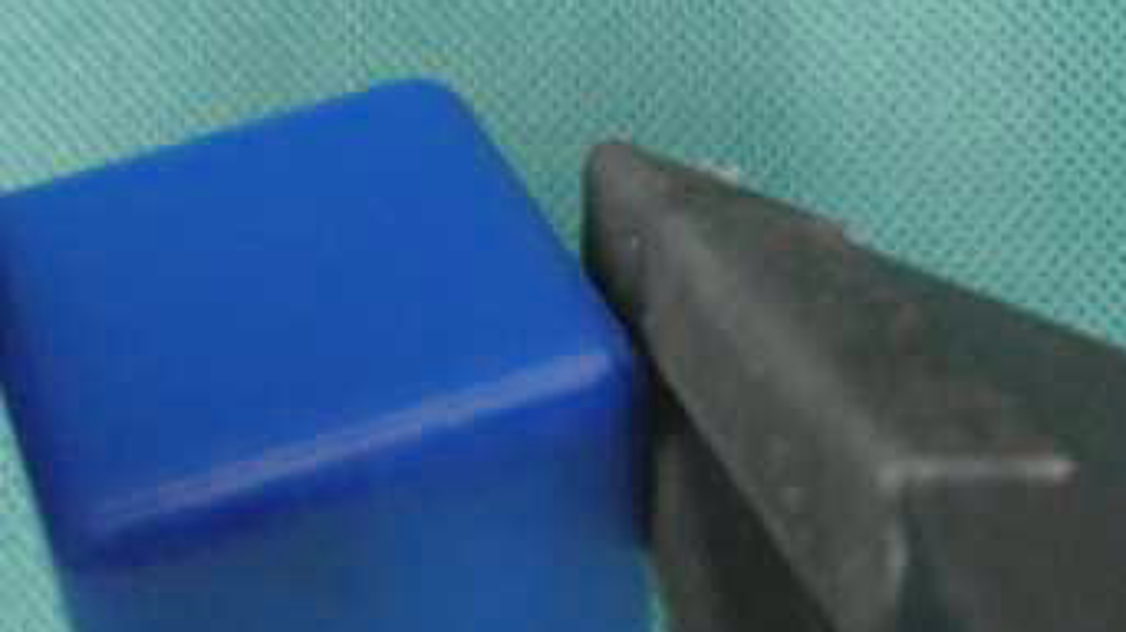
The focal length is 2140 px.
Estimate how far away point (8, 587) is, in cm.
19.5
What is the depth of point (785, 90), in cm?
20.5
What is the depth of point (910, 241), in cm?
20.1
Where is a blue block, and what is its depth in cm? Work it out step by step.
Pixel: (327, 396)
Edges: (53, 551), (638, 381)
Size in the image = √((638 - 53)² + (551 - 381)²) = 609 px
True size ≈ 3.3 cm
Depth = focal length · true size / size in the image = 2140 · 3.3 / 609 = 11.6 cm
